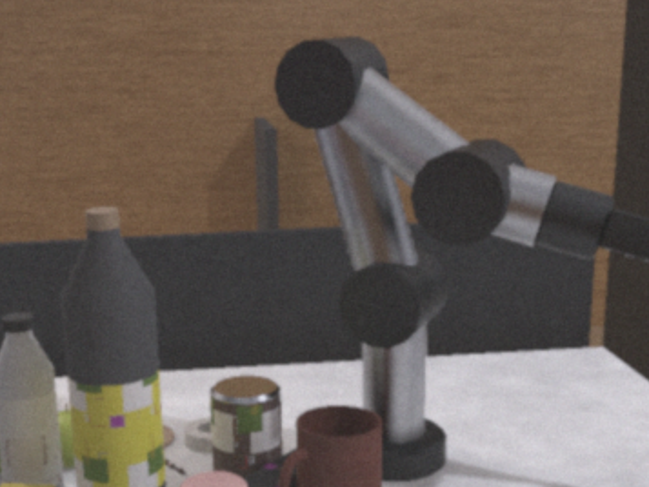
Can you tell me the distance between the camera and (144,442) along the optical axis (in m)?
0.930

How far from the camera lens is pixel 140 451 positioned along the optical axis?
928 millimetres

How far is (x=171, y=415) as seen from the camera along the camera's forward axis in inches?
48.67

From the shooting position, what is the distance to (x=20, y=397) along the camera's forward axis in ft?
3.194

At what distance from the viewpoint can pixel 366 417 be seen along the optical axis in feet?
3.208

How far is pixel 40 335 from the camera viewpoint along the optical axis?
142.8 centimetres

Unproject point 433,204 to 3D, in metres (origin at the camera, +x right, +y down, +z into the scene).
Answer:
(0.100, -0.035, 0.940)

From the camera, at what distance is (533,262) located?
1.519 metres

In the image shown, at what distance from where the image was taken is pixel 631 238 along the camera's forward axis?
879 mm

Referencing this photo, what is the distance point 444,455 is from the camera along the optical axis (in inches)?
42.65
